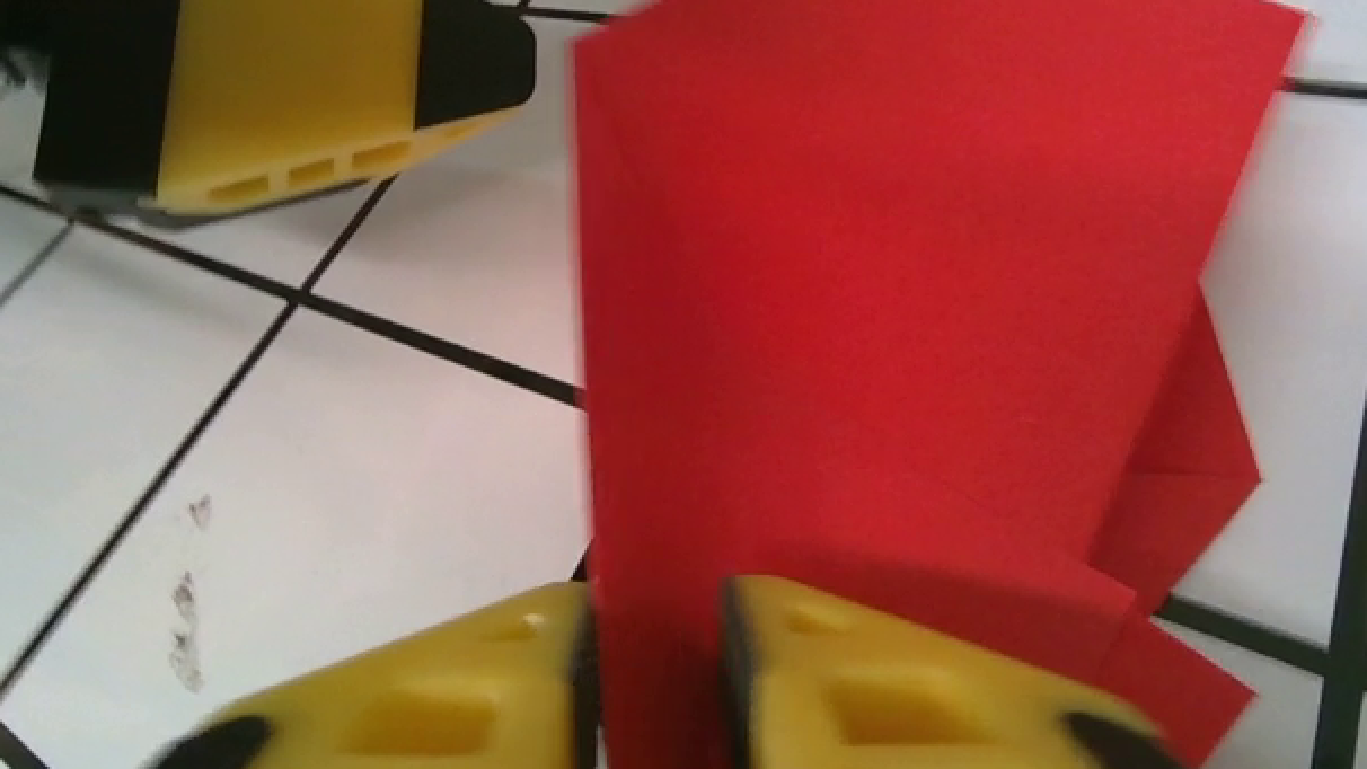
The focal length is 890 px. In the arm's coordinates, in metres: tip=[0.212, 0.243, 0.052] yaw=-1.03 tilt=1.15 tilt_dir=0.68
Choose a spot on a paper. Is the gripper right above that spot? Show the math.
Paper: at (916, 244)
Where the gripper would land: (758, 724)
Gap right in the picture ≈ 0.037 m
Gap up in the picture ≈ 0.070 m
Picture right, in the arm's axes = (cos(yaw), sin(yaw)) = (cos(-1.03), sin(-1.03)) = (0.515, -0.857)
Picture up, in the arm's axes = (-sin(yaw), cos(yaw)) = (0.857, 0.515)
Move = gap right × picture right + gap up × picture up = 0.037 × (0.515, -0.857) + 0.070 × (0.857, 0.515) = (0.079, 0.004) m
Target = tip + move = (0.212, 0.243) + (0.079, 0.004) = (0.291, 0.247) m
Distance to move = √(0.079² + 0.004²) = 0.079 m
Lined up (within 0.02 m)? 0.079 ≥ 0.02, so no
